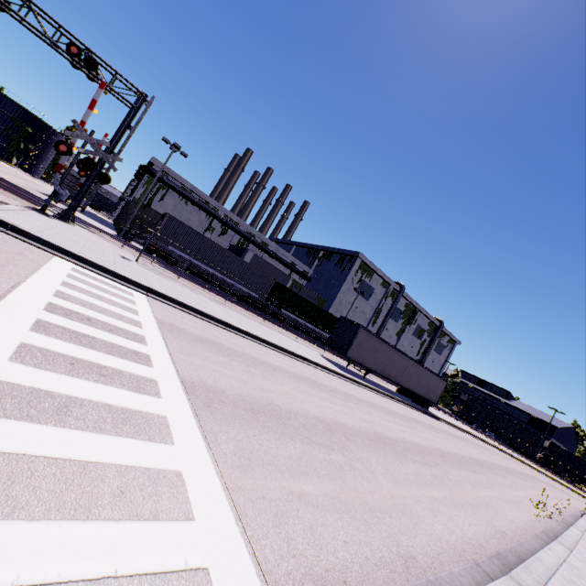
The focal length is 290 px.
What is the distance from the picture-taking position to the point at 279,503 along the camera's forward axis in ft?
11.7

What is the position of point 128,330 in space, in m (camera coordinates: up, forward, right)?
(-0.82, 6.49, -3.64)

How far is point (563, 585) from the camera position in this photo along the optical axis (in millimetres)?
5172

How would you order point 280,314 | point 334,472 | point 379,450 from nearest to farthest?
point 334,472
point 379,450
point 280,314

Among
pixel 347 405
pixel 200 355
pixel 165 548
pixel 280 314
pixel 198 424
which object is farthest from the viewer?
pixel 280 314

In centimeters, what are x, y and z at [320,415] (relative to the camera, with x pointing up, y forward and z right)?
(-344, 823, 78)

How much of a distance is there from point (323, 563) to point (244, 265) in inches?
1090

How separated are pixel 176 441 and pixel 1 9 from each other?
915 inches

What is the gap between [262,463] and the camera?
4215mm

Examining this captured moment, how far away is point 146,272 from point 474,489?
53.6ft

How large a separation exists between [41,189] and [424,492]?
5227 cm

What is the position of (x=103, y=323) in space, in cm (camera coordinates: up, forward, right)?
(-63, 605, -392)

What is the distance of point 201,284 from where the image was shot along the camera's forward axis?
25656 mm

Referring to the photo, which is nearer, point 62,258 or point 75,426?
point 75,426

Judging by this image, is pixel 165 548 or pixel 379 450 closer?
pixel 165 548

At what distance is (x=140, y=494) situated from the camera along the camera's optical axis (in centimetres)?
265

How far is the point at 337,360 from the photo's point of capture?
31.5m

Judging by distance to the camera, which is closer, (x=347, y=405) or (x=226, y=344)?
(x=226, y=344)

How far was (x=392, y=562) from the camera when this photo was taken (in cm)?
366

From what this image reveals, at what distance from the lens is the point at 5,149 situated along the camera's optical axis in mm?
63094

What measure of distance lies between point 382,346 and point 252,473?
2257 cm

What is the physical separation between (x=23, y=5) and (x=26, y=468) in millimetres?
22030

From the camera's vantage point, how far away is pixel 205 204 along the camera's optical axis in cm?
4206
